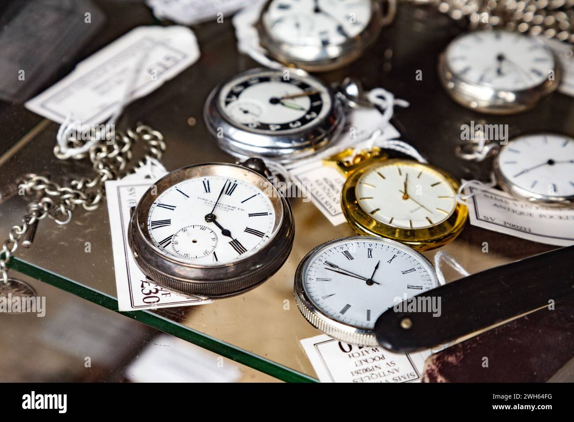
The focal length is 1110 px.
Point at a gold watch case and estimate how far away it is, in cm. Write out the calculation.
Position in the image: (382, 228)
Edges: (324, 161), (454, 238)
Span in the image = √((454 - 324)² + (238 - 161)²) = 151 px
True span ≈ 5.2 cm
Distance from the camera = focal length × true span / span in the image = 1110 × 5.2 / 151 = 38.2 cm
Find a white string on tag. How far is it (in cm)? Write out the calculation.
Position in the image: (112, 120)
Edges: (60, 156), (156, 42)
Span in the image = √((156 - 60)² + (156 - 42)²) = 149 px
True span ≈ 5.6 cm
Distance from the camera = focal length × true span / span in the image = 1110 × 5.6 / 149 = 41.7 cm
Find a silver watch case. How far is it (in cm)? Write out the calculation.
Position in the image: (212, 274)
Edges: (131, 250), (293, 235)
Span in the image = √((293 - 131)² + (250 - 235)²) = 163 px
True span ≈ 5.3 cm
Distance from the camera = focal length × true span / span in the image = 1110 × 5.3 / 163 = 36.1 cm
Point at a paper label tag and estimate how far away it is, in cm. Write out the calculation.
Position in the image: (118, 74)
Edges: (39, 114), (194, 36)
Span in the image = √((194 - 39)² + (114 - 36)²) = 174 px
True span ≈ 7.0 cm
Distance from the camera = focal length × true span / span in the image = 1110 × 7.0 / 174 = 44.7 cm
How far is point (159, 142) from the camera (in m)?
0.417
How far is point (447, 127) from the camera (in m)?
0.428
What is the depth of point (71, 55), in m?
0.456
